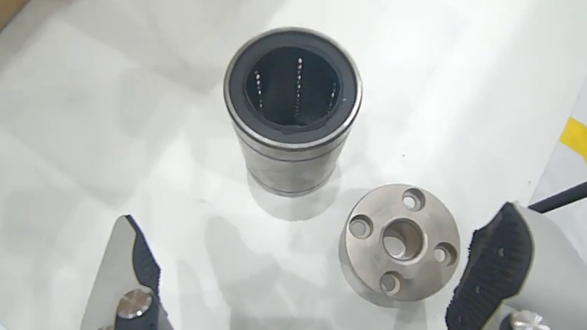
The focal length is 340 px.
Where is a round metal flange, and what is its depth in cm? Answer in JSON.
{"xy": [398, 237], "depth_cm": 17.9}
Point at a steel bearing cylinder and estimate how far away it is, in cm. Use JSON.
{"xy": [292, 91], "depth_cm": 15.3}
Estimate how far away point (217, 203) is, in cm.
18.4
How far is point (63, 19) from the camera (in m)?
0.204
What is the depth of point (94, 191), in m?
0.182
